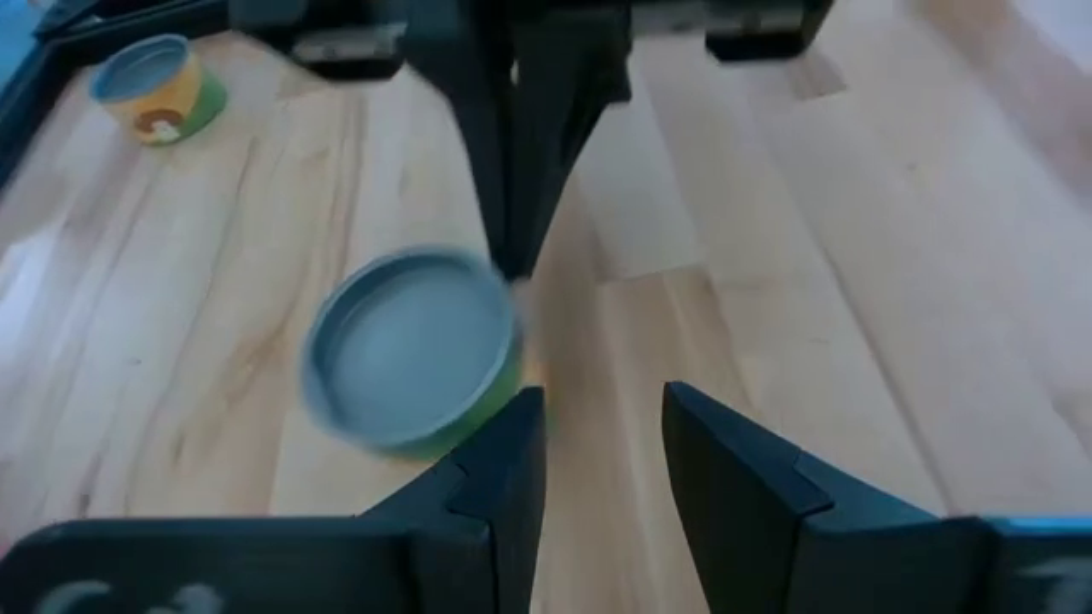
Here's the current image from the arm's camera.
width (the yellow-green can)	0.058 m.
the yellow-green can distance to camera	0.320 m.
